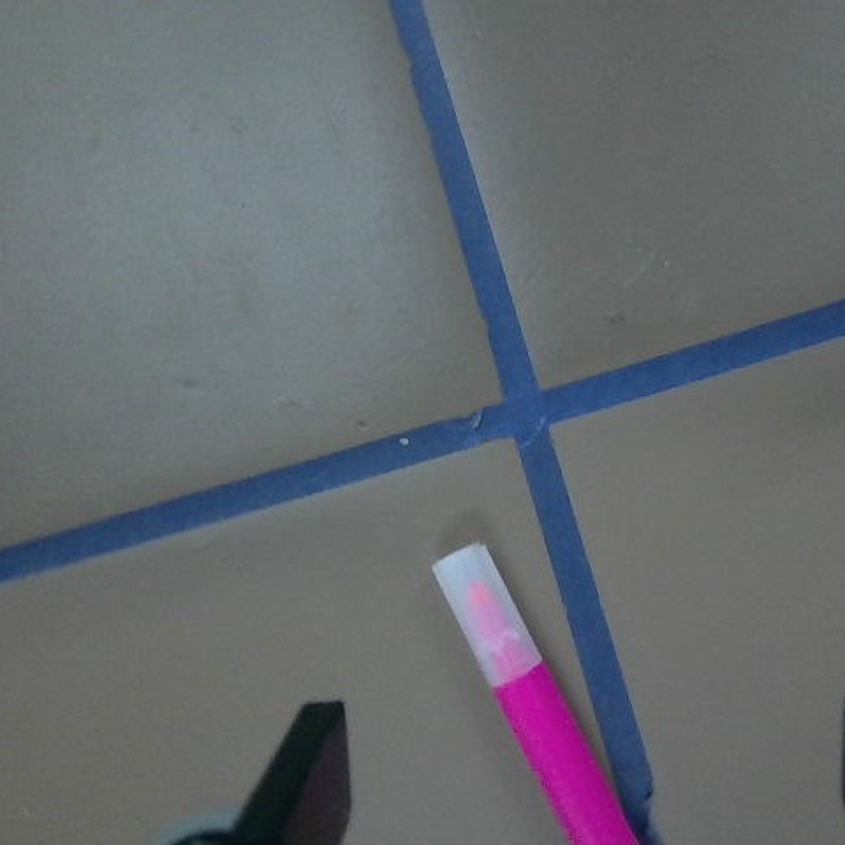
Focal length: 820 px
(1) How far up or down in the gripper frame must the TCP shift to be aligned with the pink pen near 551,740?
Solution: 1.1in down
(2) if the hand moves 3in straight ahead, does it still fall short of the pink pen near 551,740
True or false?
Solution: False
